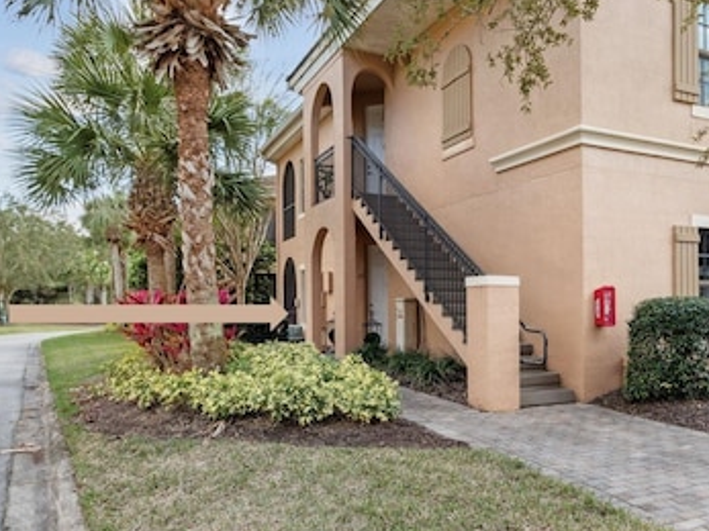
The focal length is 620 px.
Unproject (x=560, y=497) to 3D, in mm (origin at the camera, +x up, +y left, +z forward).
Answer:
(-1749, -1553, 4443)

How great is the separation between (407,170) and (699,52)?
646 centimetres

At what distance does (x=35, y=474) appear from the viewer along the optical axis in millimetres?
6585

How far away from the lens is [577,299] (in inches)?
334

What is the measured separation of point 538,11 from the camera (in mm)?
5502

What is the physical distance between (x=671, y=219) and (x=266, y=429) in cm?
665

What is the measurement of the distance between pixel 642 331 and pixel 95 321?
7079mm

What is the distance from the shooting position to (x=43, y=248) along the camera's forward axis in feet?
149

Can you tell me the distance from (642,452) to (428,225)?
563 centimetres

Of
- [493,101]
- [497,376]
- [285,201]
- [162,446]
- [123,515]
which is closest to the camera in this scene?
[123,515]

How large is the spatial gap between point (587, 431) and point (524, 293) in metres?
3.31

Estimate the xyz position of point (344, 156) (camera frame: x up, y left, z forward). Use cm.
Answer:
(230, 15, 1363)

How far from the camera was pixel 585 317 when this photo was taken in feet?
27.5

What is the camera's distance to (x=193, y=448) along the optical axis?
643 cm

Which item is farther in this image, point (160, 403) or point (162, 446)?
point (160, 403)

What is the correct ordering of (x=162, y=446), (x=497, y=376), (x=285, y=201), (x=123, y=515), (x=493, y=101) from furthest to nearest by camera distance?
(x=285, y=201)
(x=493, y=101)
(x=497, y=376)
(x=162, y=446)
(x=123, y=515)

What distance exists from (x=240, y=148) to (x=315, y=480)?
9.05 meters

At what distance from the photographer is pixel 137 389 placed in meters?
8.83

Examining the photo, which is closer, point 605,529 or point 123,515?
point 605,529

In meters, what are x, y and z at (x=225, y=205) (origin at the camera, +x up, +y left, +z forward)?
(1.26, 2.66, 14.04)

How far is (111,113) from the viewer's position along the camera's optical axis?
11.9 m

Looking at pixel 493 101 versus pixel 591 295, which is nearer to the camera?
pixel 591 295

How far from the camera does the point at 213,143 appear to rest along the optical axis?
512 inches
